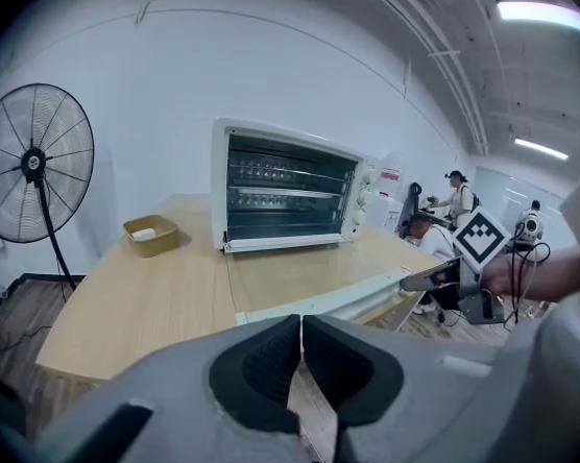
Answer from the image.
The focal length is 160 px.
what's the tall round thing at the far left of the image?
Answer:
a black standing fan
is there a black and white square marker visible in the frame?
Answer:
Yes, there's one on the right side.
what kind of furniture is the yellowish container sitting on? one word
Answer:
Table
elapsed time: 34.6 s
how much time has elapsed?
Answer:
34.6 s
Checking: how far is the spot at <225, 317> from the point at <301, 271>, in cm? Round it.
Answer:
17 cm
